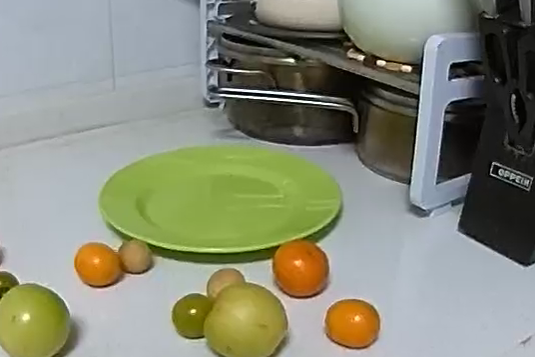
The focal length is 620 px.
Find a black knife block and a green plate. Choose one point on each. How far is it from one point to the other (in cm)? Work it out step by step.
Black knife block: at (532, 199), depth ≈ 46.5 cm
Green plate: at (189, 199), depth ≈ 58.0 cm
Offset across the image ≈ 28.8 cm
Depth offset = 58.0 − 46.5 = 11.5 cm
Distance = √(offset across the image² + depth offset²) = √(28.8² + 11.5²) = 31.0 cm
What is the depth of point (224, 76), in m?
0.73
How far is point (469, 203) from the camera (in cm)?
52.0
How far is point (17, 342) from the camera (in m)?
0.36
